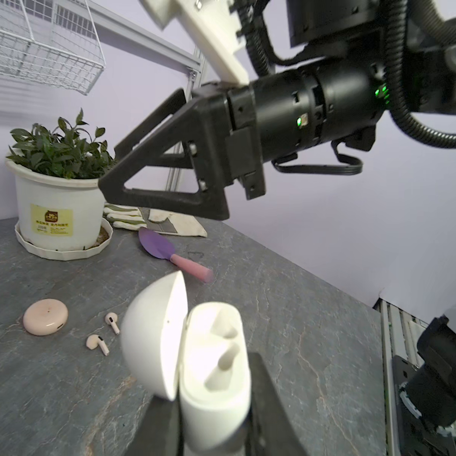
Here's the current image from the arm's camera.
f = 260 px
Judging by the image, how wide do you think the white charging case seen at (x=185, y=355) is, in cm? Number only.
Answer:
3.2
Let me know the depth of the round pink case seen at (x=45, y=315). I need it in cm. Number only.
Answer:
32.9
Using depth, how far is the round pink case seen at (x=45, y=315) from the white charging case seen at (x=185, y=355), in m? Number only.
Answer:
0.335
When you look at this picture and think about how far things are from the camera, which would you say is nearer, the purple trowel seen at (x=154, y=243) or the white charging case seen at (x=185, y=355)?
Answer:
white charging case
